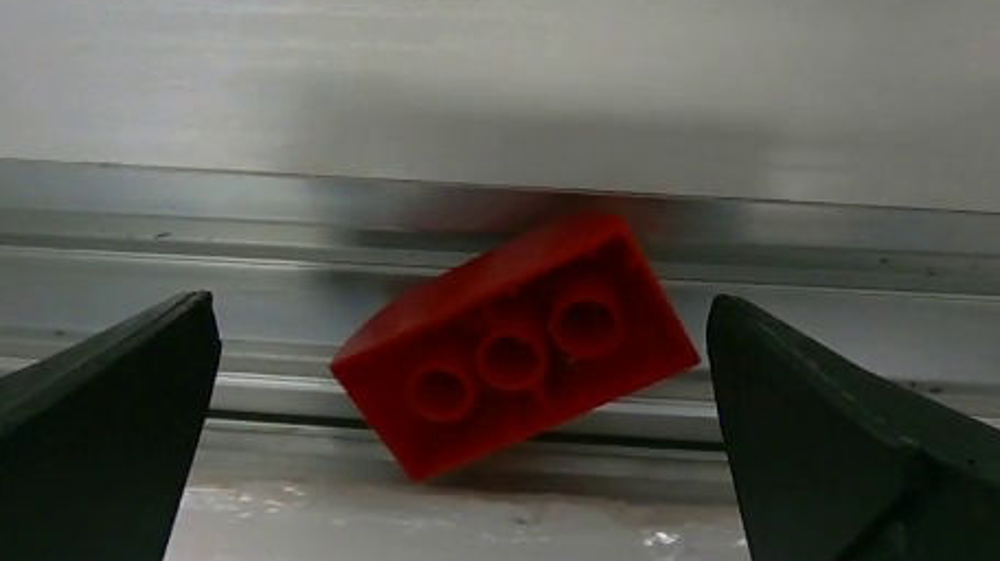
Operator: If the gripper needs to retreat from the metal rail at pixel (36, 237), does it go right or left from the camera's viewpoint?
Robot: Right
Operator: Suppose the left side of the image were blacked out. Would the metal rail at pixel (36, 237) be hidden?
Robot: Yes
